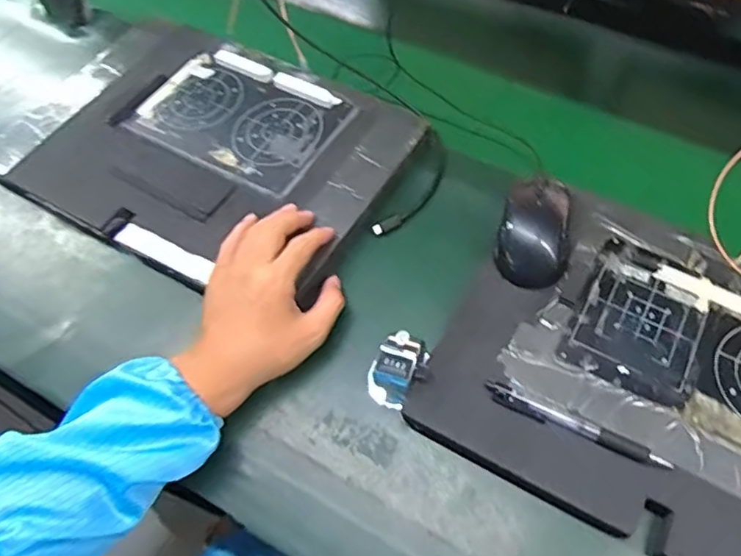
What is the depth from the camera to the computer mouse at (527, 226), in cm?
51.6
